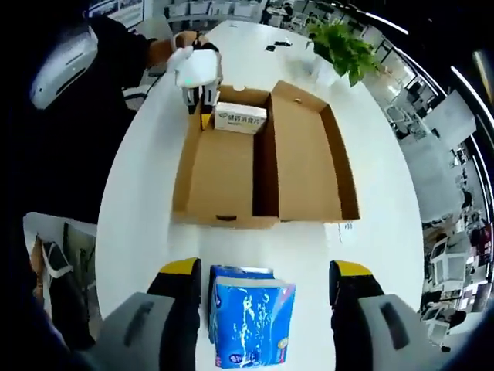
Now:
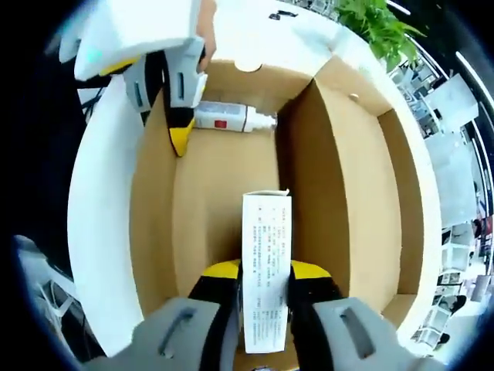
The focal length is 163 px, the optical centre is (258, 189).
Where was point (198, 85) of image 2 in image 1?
[216, 96]
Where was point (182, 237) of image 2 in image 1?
[197, 163]
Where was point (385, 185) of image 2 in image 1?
[313, 143]
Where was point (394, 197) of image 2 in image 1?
[324, 152]
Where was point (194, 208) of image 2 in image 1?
[206, 151]
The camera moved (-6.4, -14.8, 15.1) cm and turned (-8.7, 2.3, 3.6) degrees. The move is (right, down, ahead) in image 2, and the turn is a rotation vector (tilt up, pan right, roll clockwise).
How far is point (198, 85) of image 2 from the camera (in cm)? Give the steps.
Match in image 1: (216, 96)
Lens distortion: too large to triangulate
Estimated depth ≈ 11.0 cm
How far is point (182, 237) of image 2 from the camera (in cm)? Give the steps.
Match in image 1: (197, 163)
Lens distortion: too large to triangulate
Estimated depth ≈ 16.2 cm
